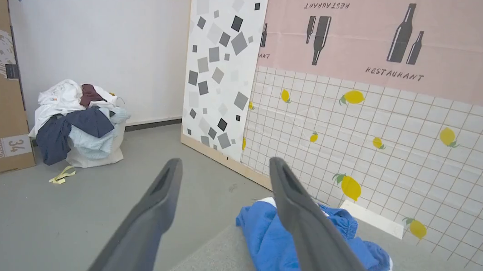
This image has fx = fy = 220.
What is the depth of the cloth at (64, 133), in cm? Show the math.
True span ≈ 35.7 cm
Opposite edges: (40, 148), (101, 112)
Span in the image = √((101 − 40)² + (148 − 112)²) = 71 px
Depth = focal length × true span ÷ span in the image = 220 × 35.7 ÷ 71 = 110.6 cm
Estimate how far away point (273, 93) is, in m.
1.071
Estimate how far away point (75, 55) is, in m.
1.324
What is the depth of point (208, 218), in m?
0.971
